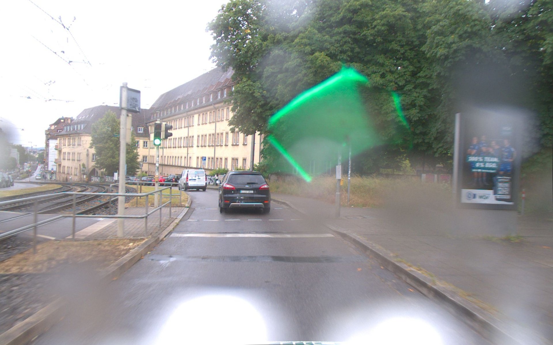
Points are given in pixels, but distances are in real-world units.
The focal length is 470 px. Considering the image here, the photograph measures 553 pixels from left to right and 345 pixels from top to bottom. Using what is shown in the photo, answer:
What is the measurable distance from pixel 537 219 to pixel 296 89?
1712cm

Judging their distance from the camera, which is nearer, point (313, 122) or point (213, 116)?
point (313, 122)

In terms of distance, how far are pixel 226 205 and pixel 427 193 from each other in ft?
28.9

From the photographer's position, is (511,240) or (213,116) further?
(213,116)

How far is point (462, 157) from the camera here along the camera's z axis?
986cm

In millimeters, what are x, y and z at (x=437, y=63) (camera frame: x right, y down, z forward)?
(7700, -4973, 22925)

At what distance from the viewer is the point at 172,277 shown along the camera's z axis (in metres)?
6.64

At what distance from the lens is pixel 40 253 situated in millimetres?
7672

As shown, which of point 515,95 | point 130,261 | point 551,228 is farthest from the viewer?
point 515,95

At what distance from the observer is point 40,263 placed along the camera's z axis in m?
7.02

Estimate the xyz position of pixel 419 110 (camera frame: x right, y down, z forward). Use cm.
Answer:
(866, -354, 2910)

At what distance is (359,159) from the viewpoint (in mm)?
30766

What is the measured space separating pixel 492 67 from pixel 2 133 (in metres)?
66.6

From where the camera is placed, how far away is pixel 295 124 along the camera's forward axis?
31.9m

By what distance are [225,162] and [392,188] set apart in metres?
55.1

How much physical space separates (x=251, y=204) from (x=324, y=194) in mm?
7625

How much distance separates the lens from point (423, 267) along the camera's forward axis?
663 centimetres

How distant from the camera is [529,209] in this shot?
60.5 feet

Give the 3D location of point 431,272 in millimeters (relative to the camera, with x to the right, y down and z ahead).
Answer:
(2045, 1335, 6332)

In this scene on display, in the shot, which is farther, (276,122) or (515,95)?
(276,122)

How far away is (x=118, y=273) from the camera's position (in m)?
6.42

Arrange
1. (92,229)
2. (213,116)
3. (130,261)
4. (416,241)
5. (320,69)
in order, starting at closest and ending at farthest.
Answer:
(130,261) < (416,241) < (92,229) < (320,69) < (213,116)

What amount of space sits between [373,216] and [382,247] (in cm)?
654
